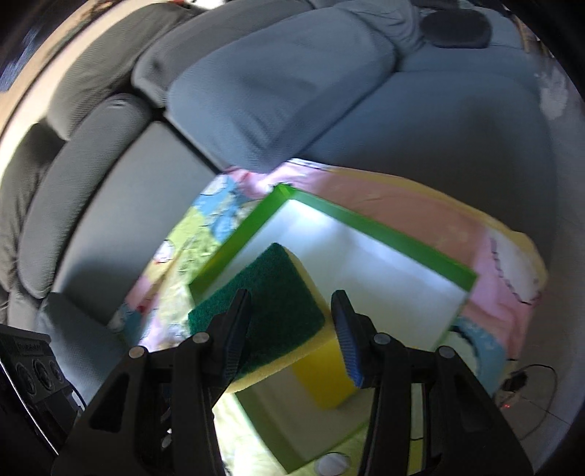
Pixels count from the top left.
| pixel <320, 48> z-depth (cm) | 41.5 |
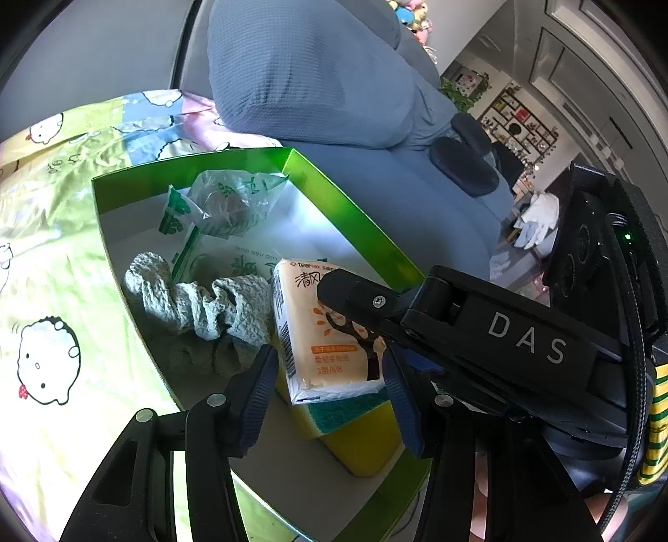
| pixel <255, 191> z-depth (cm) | 18.2 |
